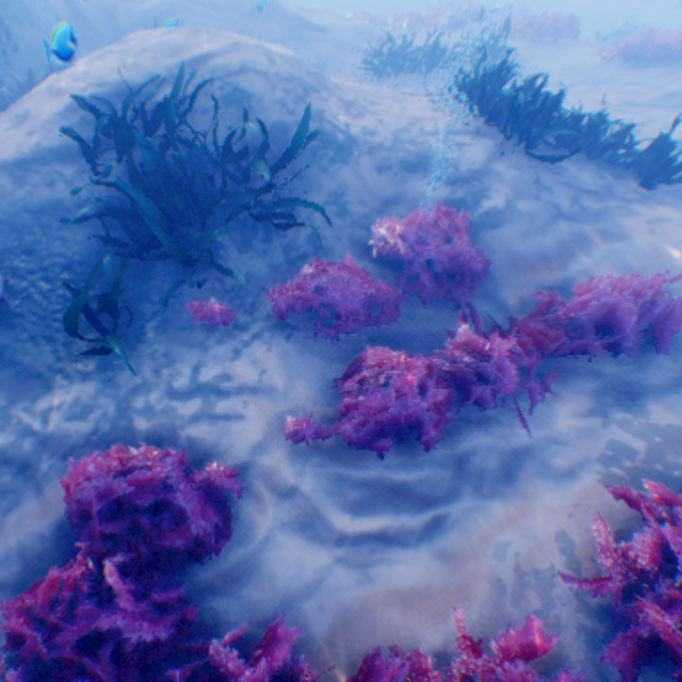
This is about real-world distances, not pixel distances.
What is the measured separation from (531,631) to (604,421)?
2312mm

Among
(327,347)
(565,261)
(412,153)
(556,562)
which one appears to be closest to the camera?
(556,562)

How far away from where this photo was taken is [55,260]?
6.05 metres

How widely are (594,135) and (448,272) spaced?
445 cm

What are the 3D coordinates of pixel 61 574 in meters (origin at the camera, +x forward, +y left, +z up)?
(3.82, 2.03, -1.69)

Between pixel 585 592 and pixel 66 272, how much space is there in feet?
18.7

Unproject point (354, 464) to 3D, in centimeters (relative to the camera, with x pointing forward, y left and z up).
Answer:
(501, -9, -110)

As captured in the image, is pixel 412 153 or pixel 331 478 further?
pixel 412 153

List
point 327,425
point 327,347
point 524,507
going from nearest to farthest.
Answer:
1. point 524,507
2. point 327,425
3. point 327,347

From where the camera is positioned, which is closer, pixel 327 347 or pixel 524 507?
pixel 524 507

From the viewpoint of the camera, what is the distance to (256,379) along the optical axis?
213 inches

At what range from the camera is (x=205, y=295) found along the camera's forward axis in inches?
236

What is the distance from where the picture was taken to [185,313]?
18.9 feet

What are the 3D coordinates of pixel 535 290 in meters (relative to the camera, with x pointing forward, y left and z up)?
(6.95, -2.21, 0.56)

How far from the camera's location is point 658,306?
5.98 metres

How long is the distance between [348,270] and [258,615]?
11.9ft

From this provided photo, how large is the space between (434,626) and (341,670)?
744 mm

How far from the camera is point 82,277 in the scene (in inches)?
235

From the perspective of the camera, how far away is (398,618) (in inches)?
163

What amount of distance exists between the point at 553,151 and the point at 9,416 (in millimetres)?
8226

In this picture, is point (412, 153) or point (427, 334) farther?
point (412, 153)

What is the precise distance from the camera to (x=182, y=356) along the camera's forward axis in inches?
213

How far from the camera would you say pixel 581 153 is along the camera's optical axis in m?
9.96
